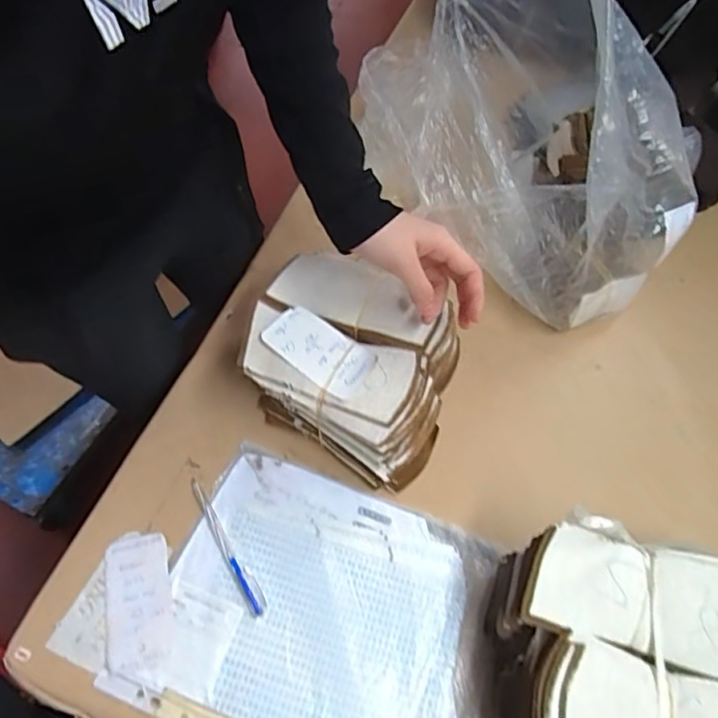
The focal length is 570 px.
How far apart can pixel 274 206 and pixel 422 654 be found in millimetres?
528

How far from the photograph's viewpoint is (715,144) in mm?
740

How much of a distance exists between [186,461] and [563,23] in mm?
566

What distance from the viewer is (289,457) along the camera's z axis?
54.1 cm

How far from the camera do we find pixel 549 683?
0.372m

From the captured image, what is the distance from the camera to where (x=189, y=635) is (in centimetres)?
45.3

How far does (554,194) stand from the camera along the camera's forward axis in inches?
23.29

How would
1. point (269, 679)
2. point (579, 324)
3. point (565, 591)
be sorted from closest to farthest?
1. point (565, 591)
2. point (269, 679)
3. point (579, 324)

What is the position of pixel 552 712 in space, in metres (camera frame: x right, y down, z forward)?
(0.124, 0.227, 0.363)

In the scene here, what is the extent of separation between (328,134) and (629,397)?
0.401 meters

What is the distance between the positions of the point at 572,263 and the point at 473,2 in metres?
0.288

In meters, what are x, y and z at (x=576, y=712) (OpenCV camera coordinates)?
(0.138, 0.225, 0.361)

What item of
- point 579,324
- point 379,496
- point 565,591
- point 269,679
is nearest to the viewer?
point 565,591

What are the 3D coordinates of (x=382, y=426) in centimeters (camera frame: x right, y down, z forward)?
(1.9, 5.5, 46.3)

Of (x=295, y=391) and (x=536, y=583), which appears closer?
(x=536, y=583)

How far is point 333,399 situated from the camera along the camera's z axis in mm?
476

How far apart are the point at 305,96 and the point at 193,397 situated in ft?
1.008

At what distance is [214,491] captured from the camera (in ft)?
1.701

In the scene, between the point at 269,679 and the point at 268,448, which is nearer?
the point at 269,679

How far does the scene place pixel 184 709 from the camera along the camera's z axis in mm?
427

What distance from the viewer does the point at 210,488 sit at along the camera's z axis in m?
0.520

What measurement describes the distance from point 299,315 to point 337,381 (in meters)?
0.075

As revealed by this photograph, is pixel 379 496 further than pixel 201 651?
Yes
